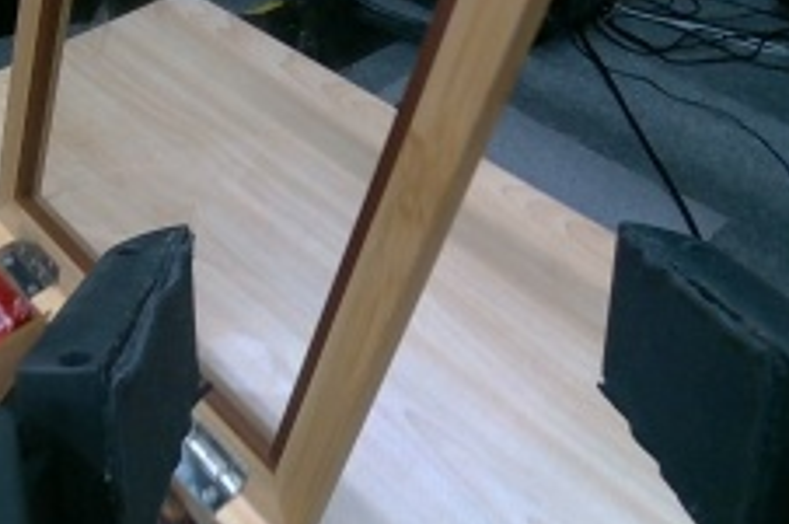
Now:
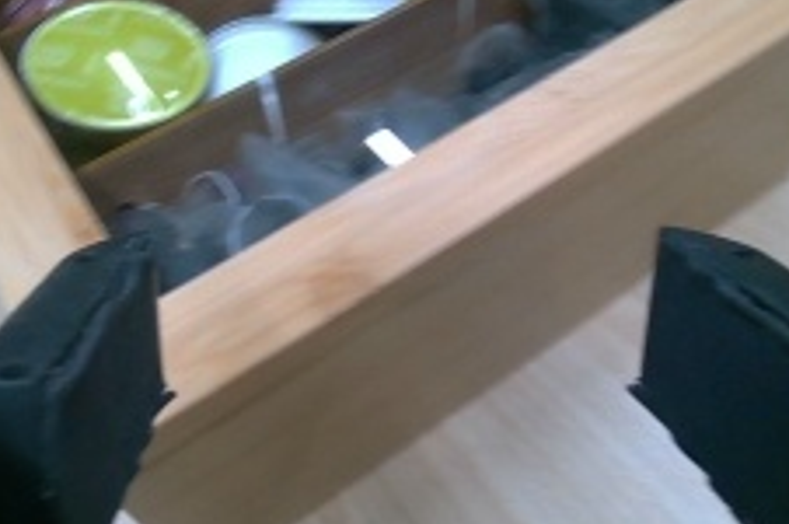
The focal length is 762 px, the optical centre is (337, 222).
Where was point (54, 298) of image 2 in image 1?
on the gripper
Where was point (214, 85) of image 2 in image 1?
out of view
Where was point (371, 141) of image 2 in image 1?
out of view
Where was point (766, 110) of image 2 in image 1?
out of view
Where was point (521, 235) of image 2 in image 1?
out of view
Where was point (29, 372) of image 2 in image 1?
on the gripper
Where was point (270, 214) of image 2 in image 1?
out of view
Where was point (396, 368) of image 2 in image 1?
out of view
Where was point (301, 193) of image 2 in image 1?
out of view
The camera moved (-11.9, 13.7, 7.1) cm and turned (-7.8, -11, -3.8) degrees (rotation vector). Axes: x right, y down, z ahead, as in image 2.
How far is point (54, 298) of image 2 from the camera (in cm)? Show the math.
Same point in image 1: it moves with the camera, so can't triangulate
Estimated depth ≈ 8.2 cm
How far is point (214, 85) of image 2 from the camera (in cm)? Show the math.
Same point in image 1: out of view, so can't triangulate
Estimated depth ≈ 22.6 cm
